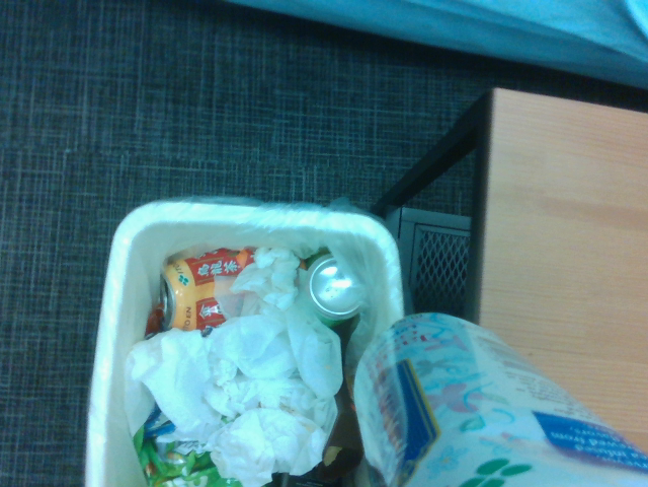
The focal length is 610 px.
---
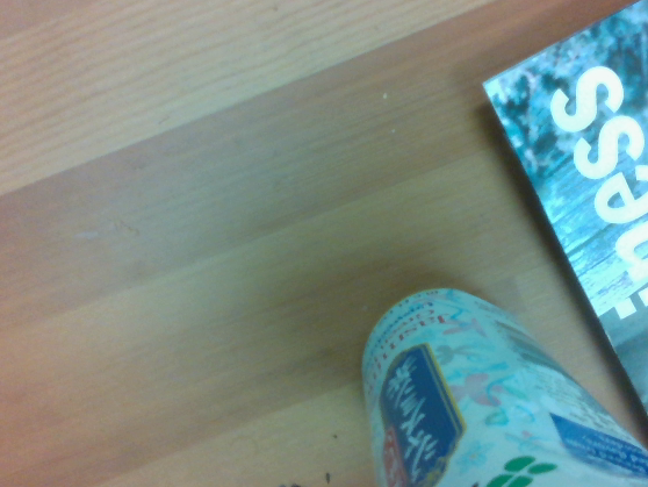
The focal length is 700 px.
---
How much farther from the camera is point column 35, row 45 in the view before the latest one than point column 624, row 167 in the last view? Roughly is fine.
11 inches
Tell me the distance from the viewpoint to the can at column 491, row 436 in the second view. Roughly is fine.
5 inches
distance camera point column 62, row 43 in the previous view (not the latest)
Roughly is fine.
19 inches
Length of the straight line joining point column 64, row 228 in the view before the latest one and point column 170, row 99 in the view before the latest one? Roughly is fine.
5 inches
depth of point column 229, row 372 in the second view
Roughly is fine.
9 inches
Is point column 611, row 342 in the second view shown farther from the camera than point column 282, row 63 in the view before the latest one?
no
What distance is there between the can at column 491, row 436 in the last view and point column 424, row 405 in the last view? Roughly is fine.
1 inch
